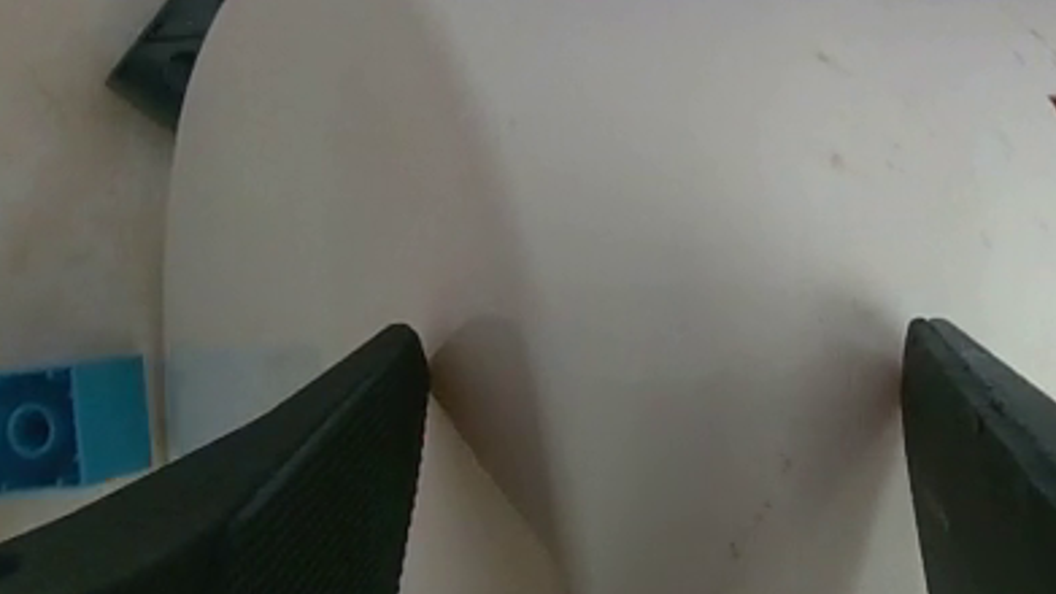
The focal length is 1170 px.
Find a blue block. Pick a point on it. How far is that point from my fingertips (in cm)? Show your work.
Where the fingertips would meet: pixel (664, 349), depth ≈ 14.9 cm
Blue block: pixel (60, 419), depth ≈ 29.4 cm
Ahead = object depth - fingertip depth = 29.4 - 14.9 = 14.5 cm
Right of the fingertips ≈ -15.3 cm
Down from the fingertips ≈ 3.7 cm
Distance = √(ahead² + right² + down²) = √(14.5² + (-15.3)² + 3.7²) = 21.4 cm
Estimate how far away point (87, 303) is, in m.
0.322
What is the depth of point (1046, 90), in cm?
19.3
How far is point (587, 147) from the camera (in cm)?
14.5
